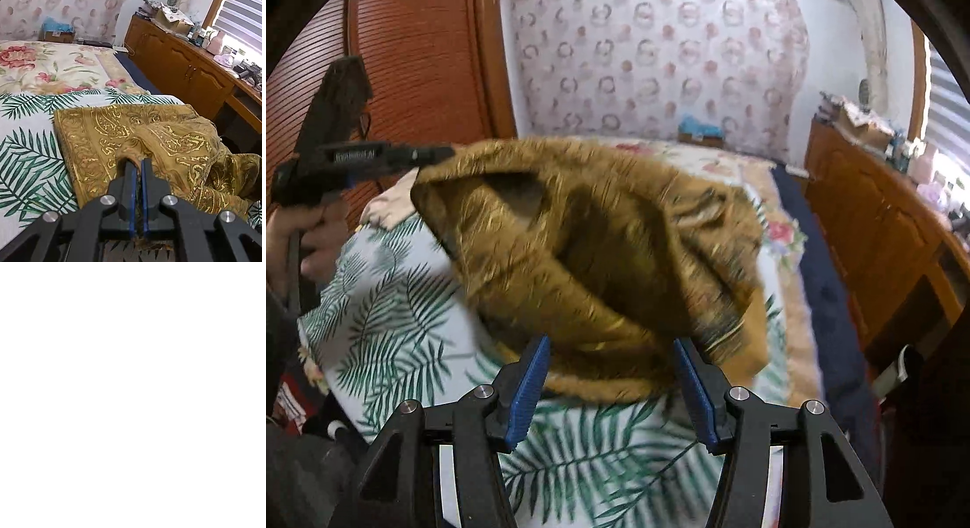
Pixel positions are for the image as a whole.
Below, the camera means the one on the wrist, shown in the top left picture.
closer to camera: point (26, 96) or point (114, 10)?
Point (26, 96).

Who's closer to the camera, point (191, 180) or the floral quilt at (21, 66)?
Point (191, 180).

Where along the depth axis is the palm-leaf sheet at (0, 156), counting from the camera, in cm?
About 19.4 centimeters.

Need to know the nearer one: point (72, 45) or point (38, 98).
Point (38, 98).

